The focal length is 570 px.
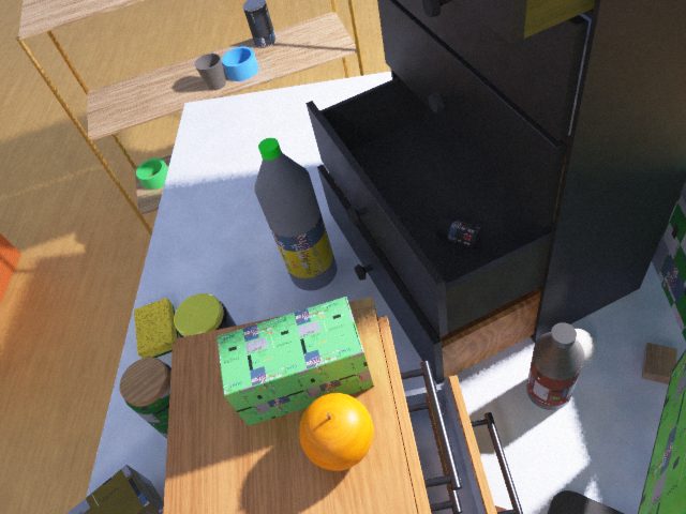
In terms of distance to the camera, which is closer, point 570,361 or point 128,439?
point 570,361

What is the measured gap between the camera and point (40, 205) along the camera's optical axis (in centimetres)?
239.9

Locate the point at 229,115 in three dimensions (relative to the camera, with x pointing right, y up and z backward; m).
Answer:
(-0.275, 0.346, -1.394)

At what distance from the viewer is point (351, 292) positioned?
1.02 metres

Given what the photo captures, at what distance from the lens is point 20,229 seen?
91.57 inches

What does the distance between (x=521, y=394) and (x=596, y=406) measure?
10.4cm

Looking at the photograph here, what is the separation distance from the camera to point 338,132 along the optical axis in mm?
985

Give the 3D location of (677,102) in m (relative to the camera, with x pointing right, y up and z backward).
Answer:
(0.352, 0.163, -0.602)

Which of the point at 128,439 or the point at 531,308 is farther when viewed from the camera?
the point at 128,439

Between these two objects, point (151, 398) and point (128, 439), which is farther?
point (128, 439)

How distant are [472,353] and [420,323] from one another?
113 mm

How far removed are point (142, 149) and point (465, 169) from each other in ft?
6.33

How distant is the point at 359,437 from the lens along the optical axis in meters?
0.50

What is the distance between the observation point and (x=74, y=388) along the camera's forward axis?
1.82 meters

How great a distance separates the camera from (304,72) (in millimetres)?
2654

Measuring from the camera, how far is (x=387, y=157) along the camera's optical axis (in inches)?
39.32

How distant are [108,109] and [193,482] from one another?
1349 millimetres
